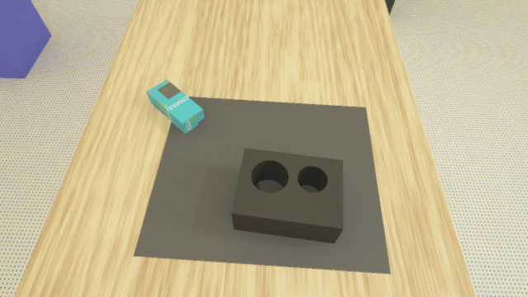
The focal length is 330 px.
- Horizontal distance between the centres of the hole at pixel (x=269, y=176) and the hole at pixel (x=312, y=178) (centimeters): 5
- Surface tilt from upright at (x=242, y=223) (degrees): 0
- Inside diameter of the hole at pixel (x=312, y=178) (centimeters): 4
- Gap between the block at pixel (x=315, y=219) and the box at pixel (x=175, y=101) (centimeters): 10
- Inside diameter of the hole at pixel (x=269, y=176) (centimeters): 4
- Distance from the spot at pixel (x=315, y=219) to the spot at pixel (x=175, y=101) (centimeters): 27
